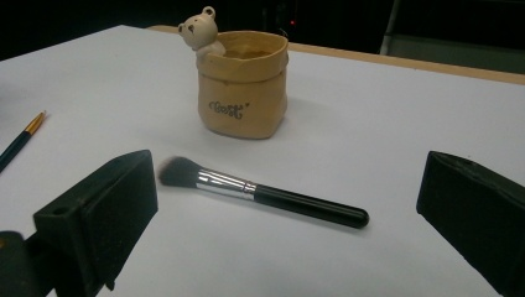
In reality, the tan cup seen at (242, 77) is 2.9 inches wide.
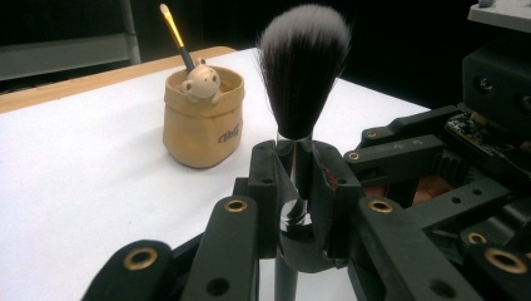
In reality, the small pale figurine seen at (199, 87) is 1.2 inches wide.
